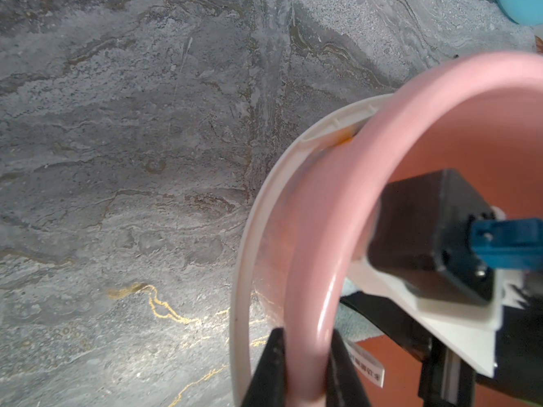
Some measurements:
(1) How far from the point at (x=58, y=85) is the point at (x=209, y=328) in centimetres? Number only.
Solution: 19.0
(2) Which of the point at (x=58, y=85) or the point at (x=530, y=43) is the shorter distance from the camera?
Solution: point at (x=58, y=85)
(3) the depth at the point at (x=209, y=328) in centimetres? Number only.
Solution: 23.2
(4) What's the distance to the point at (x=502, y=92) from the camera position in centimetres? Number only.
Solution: 9.6
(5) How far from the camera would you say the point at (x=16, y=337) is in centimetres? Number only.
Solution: 19.6
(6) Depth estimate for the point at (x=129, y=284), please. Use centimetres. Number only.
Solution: 21.3
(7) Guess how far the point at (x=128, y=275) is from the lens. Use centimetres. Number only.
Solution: 21.2
